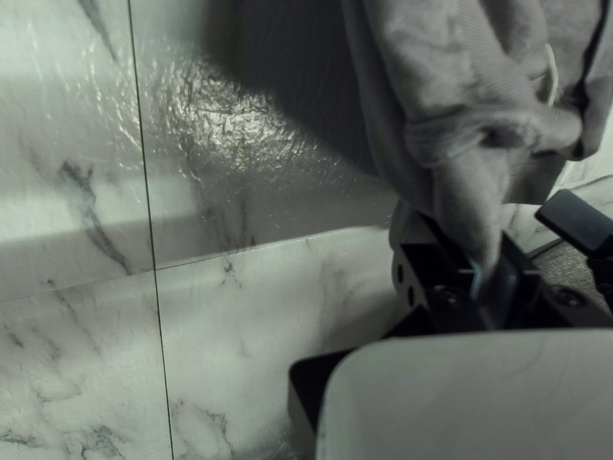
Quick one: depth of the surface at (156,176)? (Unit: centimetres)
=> 19.5
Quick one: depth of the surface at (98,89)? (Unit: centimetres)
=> 16.2
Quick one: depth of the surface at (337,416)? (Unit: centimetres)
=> 7.1
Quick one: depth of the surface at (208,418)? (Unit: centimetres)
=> 34.3
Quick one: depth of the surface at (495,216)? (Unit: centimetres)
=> 14.3
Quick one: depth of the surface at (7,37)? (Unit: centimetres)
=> 13.9
